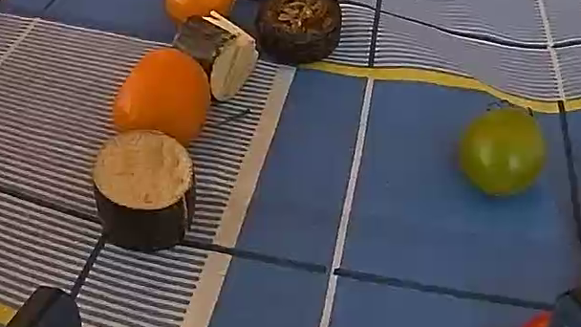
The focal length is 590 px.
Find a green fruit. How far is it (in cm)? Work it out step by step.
Location: (503, 151)
Edge pixels: (479, 117), (526, 187)
Apparent size = √((526 - 479)² + (187 - 117)²) = 84 px
Physical size ≈ 3.1 cm
Distance = focal length · physical size / apparent size = 590 · 3.1 / 84 = 21.8 cm
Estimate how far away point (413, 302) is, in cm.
18.0
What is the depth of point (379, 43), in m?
0.280
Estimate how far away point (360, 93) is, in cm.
25.3
